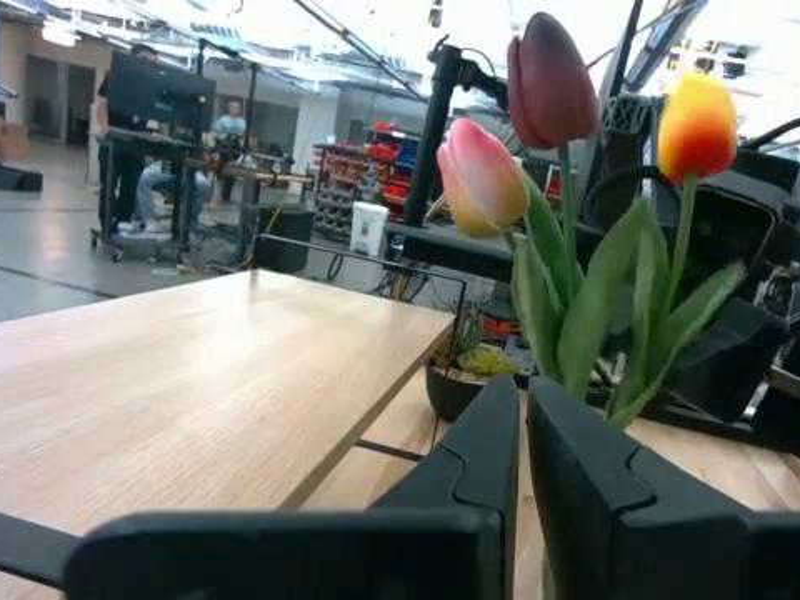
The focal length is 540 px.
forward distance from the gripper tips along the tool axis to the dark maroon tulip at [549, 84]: 9.9 centimetres.
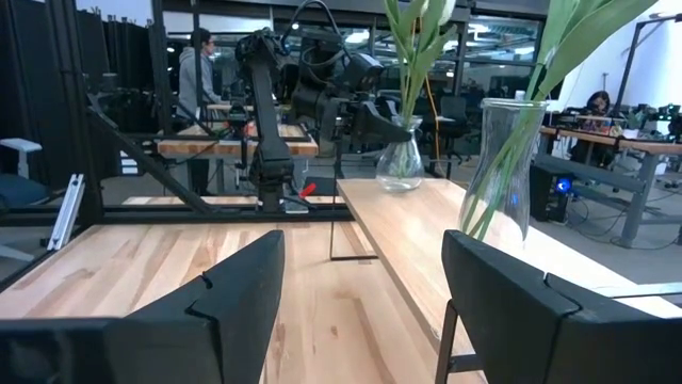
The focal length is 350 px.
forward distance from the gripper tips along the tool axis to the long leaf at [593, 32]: 14.7 centimetres.
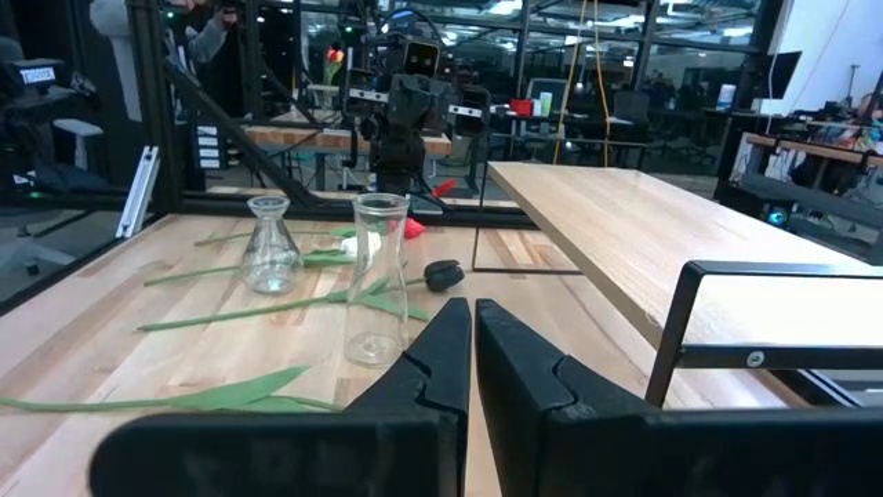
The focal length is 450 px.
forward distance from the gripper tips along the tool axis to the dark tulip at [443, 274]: 37.9 centimetres.
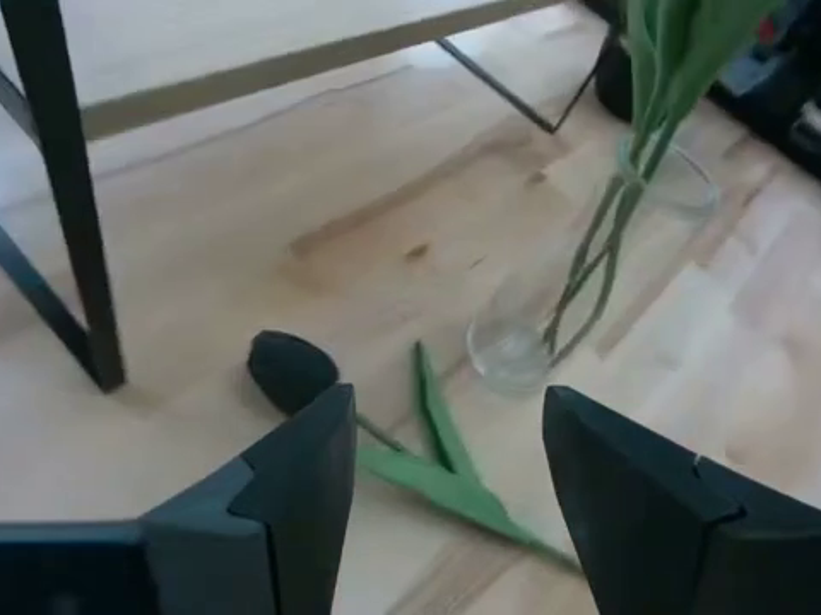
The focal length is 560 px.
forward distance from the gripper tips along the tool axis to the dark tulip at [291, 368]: 14.8 centimetres.
